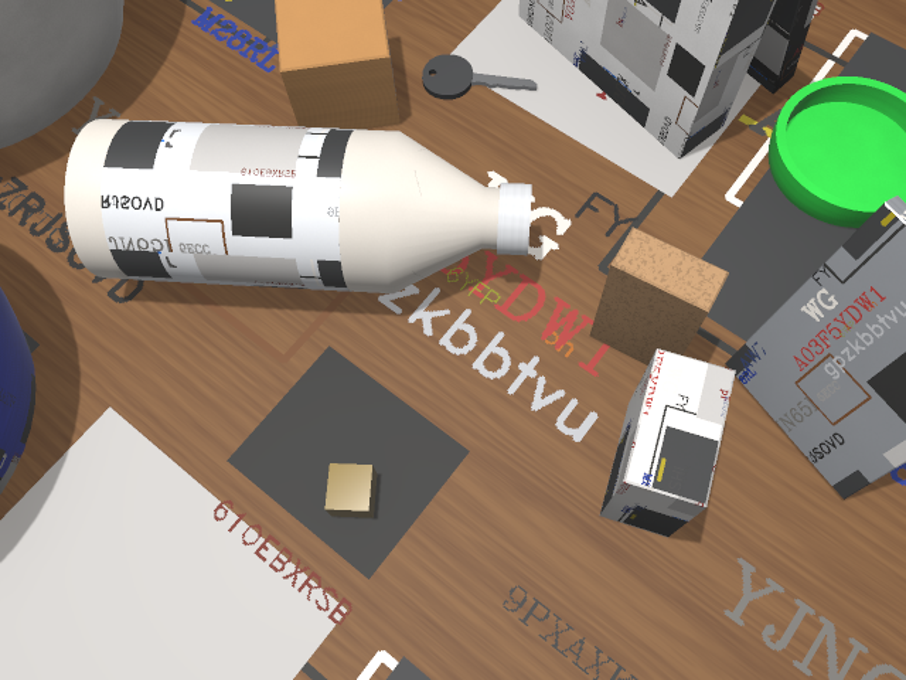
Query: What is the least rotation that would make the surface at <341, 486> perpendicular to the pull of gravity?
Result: 0 deg
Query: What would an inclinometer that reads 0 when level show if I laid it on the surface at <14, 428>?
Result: 75 deg
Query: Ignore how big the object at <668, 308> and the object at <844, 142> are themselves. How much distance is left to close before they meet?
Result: 0.088 metres
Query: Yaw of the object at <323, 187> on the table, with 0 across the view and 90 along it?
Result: 4 deg
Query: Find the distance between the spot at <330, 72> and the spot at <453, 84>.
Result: 0.072 metres
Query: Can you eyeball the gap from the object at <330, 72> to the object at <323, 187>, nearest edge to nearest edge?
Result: 0.027 metres
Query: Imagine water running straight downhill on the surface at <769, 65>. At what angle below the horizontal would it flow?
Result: 76 deg
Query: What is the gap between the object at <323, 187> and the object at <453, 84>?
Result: 0.060 metres
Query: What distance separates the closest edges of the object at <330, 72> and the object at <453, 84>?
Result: 0.014 metres
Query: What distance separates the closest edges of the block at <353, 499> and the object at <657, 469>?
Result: 0.092 metres
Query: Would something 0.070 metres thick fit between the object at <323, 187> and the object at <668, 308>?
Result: No
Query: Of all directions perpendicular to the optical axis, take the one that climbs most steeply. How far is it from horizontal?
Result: 23 deg
